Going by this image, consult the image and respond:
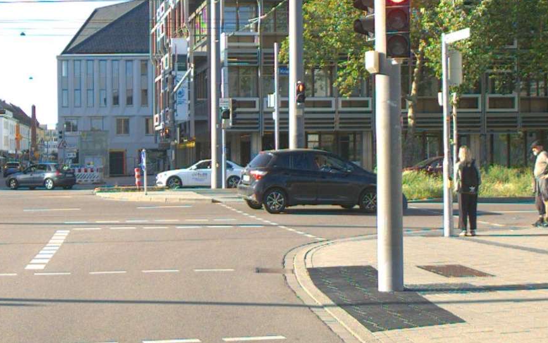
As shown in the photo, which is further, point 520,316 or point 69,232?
point 69,232

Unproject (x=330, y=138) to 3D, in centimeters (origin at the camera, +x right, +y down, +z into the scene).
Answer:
(417, -236, 7639)

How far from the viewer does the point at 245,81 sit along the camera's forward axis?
238 feet

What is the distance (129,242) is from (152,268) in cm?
417

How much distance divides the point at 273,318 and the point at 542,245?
7838 millimetres

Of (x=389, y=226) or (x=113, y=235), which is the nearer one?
(x=113, y=235)

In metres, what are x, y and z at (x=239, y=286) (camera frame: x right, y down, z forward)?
(-0.41, 1.27, 11.89)

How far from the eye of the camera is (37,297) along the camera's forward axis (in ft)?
34.5

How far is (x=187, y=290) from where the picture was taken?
37.3 ft

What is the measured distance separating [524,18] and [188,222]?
50328 mm

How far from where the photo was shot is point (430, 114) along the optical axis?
68540 millimetres

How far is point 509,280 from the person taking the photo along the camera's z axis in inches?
485

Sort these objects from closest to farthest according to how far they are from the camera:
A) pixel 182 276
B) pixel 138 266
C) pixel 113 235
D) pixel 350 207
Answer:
pixel 182 276 < pixel 138 266 < pixel 113 235 < pixel 350 207

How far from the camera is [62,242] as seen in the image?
17441 mm

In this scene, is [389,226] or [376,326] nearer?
[376,326]

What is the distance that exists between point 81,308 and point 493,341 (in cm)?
398

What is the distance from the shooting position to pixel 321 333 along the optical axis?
8945mm

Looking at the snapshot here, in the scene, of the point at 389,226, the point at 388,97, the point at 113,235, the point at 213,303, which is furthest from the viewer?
the point at 388,97

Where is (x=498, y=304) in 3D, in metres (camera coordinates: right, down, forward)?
(2.16, 1.23, 10.20)

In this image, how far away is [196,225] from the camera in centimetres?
2113

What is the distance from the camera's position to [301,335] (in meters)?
8.79

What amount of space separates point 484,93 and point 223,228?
51.4 m

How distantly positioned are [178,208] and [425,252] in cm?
1196
